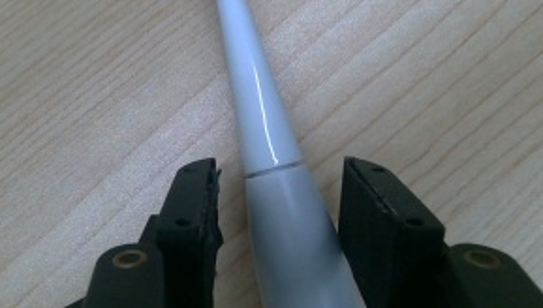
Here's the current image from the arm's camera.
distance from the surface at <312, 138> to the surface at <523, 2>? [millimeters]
Close to 72 millimeters.
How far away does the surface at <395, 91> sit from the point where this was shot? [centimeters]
Approximately 12 centimeters.
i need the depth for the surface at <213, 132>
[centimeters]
Depth: 12 centimeters.
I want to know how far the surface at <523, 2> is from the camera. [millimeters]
I'd say 126 millimeters.
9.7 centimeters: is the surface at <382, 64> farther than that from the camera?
Yep.
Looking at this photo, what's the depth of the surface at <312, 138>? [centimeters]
Close to 12 centimeters.
